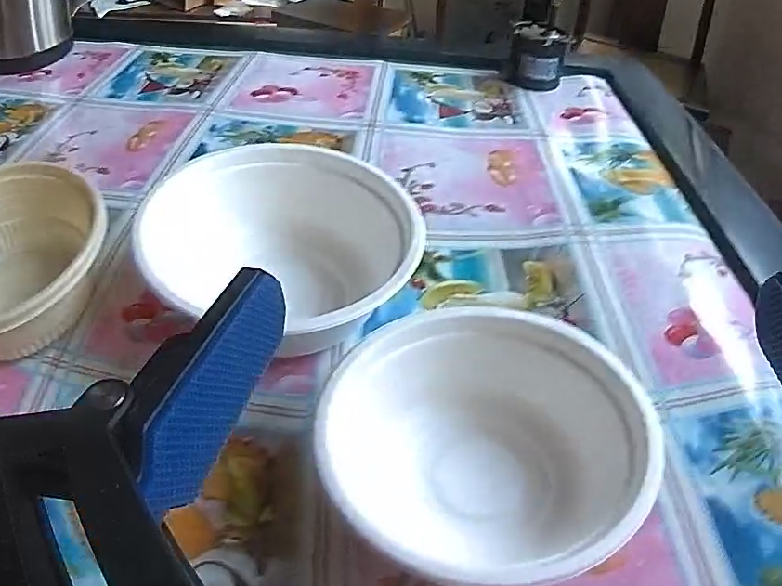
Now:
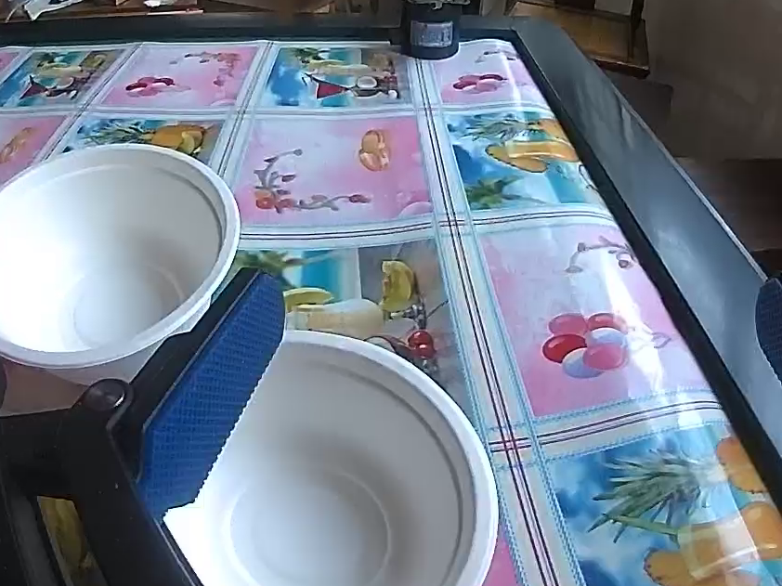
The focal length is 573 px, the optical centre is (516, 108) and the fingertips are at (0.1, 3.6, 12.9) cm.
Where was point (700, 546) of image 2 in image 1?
out of view
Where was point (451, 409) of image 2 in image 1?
[621, 367]
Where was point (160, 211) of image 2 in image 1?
[330, 207]
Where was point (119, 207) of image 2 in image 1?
[289, 201]
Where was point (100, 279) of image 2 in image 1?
[270, 263]
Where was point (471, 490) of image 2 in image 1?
[645, 439]
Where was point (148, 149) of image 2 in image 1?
[318, 151]
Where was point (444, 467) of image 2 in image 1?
[617, 421]
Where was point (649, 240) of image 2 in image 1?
[739, 255]
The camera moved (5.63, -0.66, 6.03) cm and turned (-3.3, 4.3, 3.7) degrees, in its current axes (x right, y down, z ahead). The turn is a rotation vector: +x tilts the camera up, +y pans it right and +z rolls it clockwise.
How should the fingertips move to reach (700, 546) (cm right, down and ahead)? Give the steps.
Match in image 1: out of view, so can't triangulate
Estimated depth ~ 15.9 cm
Right of the camera ~ 6.9 cm
Down from the camera ~ 16.4 cm
From the fingertips = (right, down, depth) - fingertips = (6.9, 16.4, 15.9) - (0.1, 3.6, 12.9) = (6.8, 12.8, 3.0) cm
Would the fingertips close on that exact spot? no
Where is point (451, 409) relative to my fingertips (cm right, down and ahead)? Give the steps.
Match in image 1: (621, 367)
Lens distortion: too large to triangulate
Estimated depth ~ 17.4 cm
Right of the camera ~ -2.2 cm
Down from the camera ~ 10.2 cm
From the fingertips = (right, down, depth) - fingertips = (-2.2, 10.2, 17.4) - (0.1, 3.6, 12.9) = (-2.3, 6.6, 4.5) cm
Would the fingertips close on that exact spot? no
